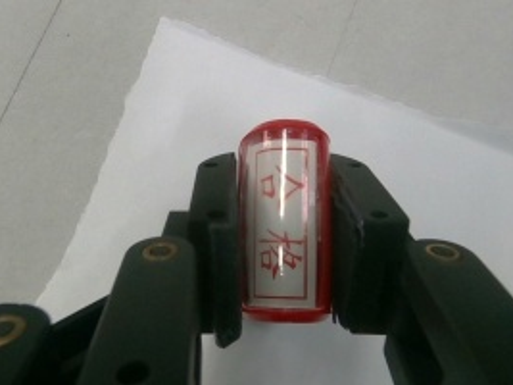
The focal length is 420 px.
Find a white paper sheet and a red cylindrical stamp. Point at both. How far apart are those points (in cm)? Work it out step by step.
White paper sheet: at (298, 380), depth: about 12.4 cm
Red cylindrical stamp: at (285, 187), depth: about 10.0 cm
Offset across the image: about 5.5 cm
Depth offset = 12.4 - 10.0 = 2.4 cm
Distance = sqrt(offset across the image^2 + depth offset^2) = sqrt(5.5^2 + 2.4^2) = 6.0 cm
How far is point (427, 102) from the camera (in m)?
0.138
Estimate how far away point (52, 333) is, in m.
0.066
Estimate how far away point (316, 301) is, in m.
0.098
